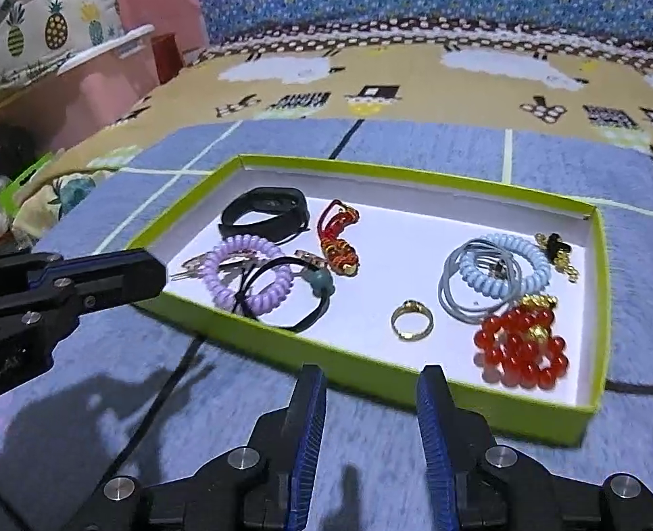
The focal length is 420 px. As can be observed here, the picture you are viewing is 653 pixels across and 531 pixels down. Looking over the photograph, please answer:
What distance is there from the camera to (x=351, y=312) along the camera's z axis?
0.754 feet

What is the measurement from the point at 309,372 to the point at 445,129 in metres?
0.34

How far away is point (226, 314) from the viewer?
0.20 meters

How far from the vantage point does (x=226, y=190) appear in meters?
0.34

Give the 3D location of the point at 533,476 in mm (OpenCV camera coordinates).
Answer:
(39, 41, 65)

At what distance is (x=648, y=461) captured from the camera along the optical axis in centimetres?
12.9

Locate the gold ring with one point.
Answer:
[414,321]

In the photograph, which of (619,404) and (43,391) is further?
(43,391)

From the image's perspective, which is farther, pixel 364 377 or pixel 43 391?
pixel 43 391

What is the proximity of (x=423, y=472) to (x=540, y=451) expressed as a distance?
0.172 ft

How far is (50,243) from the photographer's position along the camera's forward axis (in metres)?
0.35

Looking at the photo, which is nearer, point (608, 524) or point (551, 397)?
point (608, 524)

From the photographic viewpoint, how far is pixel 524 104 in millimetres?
620

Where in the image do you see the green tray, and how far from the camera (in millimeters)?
(385, 372), 167 millimeters

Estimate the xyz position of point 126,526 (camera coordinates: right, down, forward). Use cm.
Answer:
(-3.7, 4.6, 5.7)

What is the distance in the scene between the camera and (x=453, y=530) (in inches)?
2.47

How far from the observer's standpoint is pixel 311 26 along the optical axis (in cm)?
129.4

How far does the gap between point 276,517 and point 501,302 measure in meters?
0.17

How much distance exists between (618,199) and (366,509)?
0.964ft
